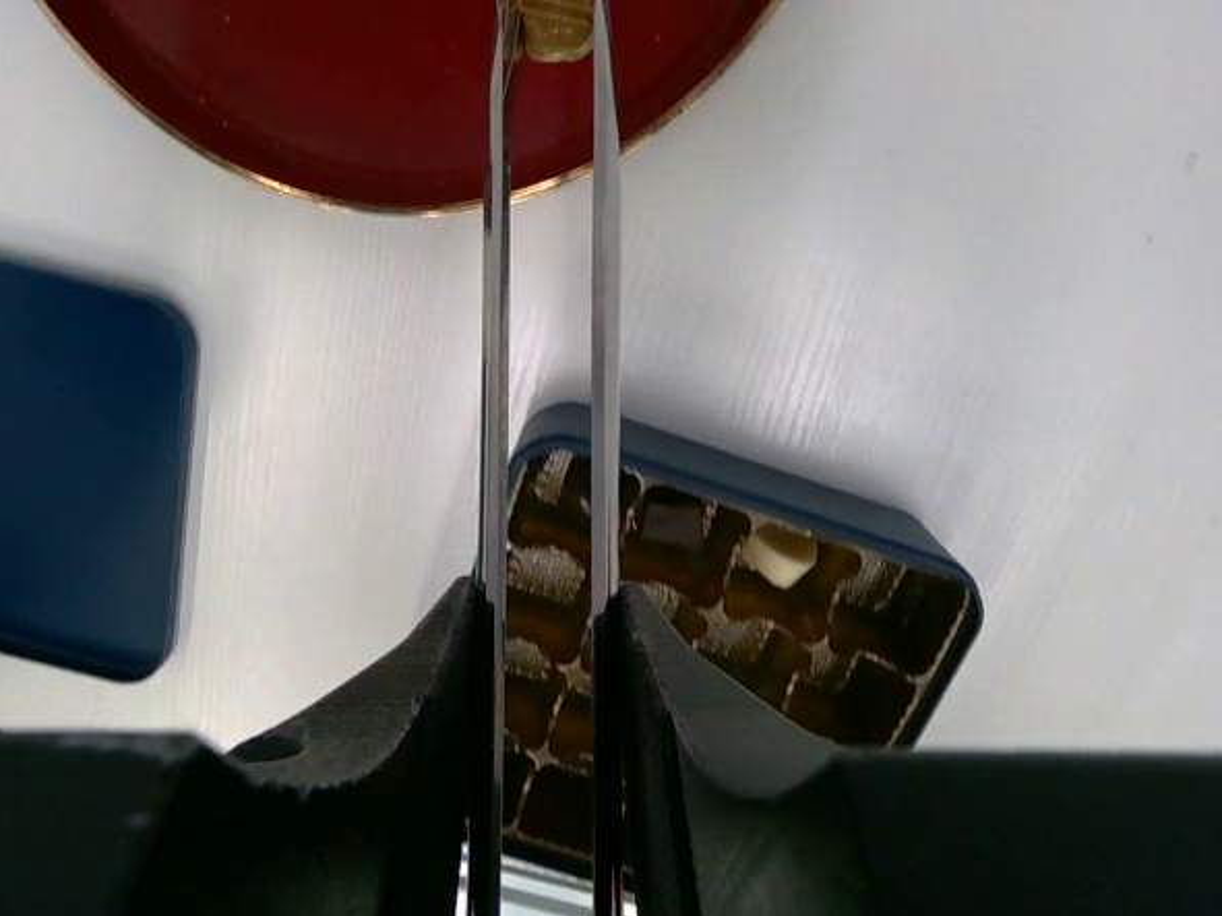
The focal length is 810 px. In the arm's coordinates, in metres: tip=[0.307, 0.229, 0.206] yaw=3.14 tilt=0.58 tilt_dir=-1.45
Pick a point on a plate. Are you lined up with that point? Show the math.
Plate: at (338, 102)
Going straight down, the gripper lands at: (589, 419)
Gap right in the picture ≈ -0.096 m
Gap up in the picture ≈ 0.111 m
Picture right, in the arm's axes = (cos(yaw), sin(yaw)) = (cos(3.14), sin(3.14)) = (-1.000, 0.002)
Picture up, in the arm's axes = (-sin(yaw), cos(yaw)) = (-0.002, -1.000)
Move = gap right * picture right + gap up * picture up = -0.096 * (-1.000, 0.002) + 0.111 * (-0.002, -1.000) = (0.096, -0.111) m
New position = tip + move = (0.307, 0.229) + (0.096, -0.111) = (0.403, 0.118) m
Length of the move = sqrt(0.096^2 + (-0.111)^2) = 0.147 m
Lined up (within 0.02 m)? 0.147 >= 0.02, so no
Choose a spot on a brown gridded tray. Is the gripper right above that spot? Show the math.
Brown gridded tray: at (846, 650)
Going straight down, the gripper lands at: (589, 419)
Gap right in the picture ≈ 0.104 m
Gap up in the picture ≈ -0.093 m
Picture right, in the arm's axes = (cos(yaw), sin(yaw)) = (cos(3.14), sin(3.14)) = (-1.000, 0.002)
Picture up, in the arm's axes = (-sin(yaw), cos(yaw)) = (-0.002, -1.000)
Move = gap right * picture right + gap up * picture up = 0.104 * (-1.000, 0.002) + (-0.093) * (-0.002, -1.000) = (-0.104, 0.093) m
New position = tip + move = (0.307, 0.229) + (-0.104, 0.093) = (0.203, 0.322) m
Length of the move = sqrt((-0.104)^2 + 0.093^2) = 0.140 m
Lined up (within 0.02 m)? 0.140 >= 0.02, so no
